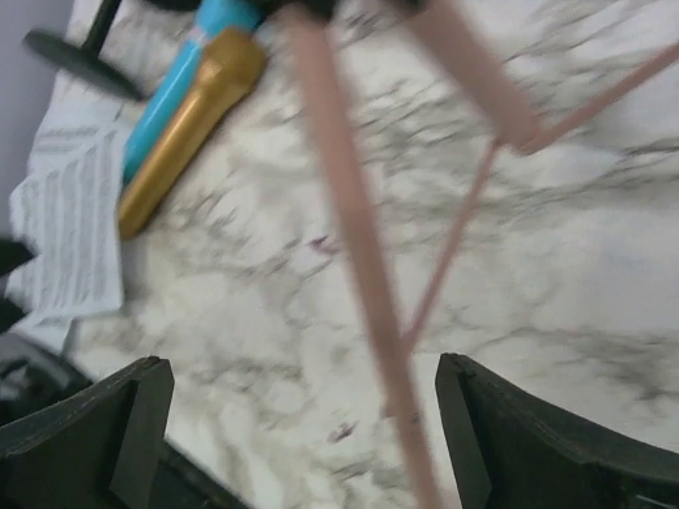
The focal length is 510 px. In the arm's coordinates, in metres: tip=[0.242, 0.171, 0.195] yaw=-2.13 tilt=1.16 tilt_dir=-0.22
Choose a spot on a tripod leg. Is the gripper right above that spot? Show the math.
Tripod leg: at (413, 436)
Spot straight below the gripper: (386, 370)
Offset right in the picture ≈ -0.006 m (measured in the arm's xy plane; from this camera angle, the point appears right of the landing spot)
Offset up in the picture ≈ -0.026 m
Picture right, in the arm's axes = (cos(yaw), sin(yaw)) = (cos(-2.13), sin(-2.13)) = (-0.531, -0.848)
Picture up, in the arm's axes = (-sin(yaw), cos(yaw)) = (0.848, -0.531)
Move = offset right × picture right + offset up × picture up = -0.006 × (-0.531, -0.848) + (-0.026) × (0.848, -0.531) = (-0.019, 0.019) m
New position = tip + move = (0.242, 0.171) + (-0.019, 0.019) = (0.223, 0.190) m
Distance to move = √((-0.019)² + 0.019²) = 0.027 m
Lined up (within 0.02 m)? 0.027 ≥ 0.02, so no
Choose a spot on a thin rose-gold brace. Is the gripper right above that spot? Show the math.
Thin rose-gold brace: at (439, 28)
Spot straight below the gripper: (386, 370)
Offset right in the picture ≈ 0.038 m
Offset up in the picture ≈ 0.109 m
Picture right, in the arm's axes = (cos(yaw), sin(yaw)) = (cos(-2.13), sin(-2.13)) = (-0.531, -0.848)
Picture up, in the arm's axes = (-sin(yaw), cos(yaw)) = (0.848, -0.531)
Move = offset right × picture right + offset up × picture up = 0.038 × (-0.531, -0.848) + 0.109 × (0.848, -0.531) = (0.072, -0.090) m
New position = tip + move = (0.242, 0.171) + (0.072, -0.090) = (0.314, 0.081) m
Distance to move = √(0.072² + (-0.090)²) = 0.115 m
Lined up (within 0.02 m)? 0.115 ≥ 0.02, so no
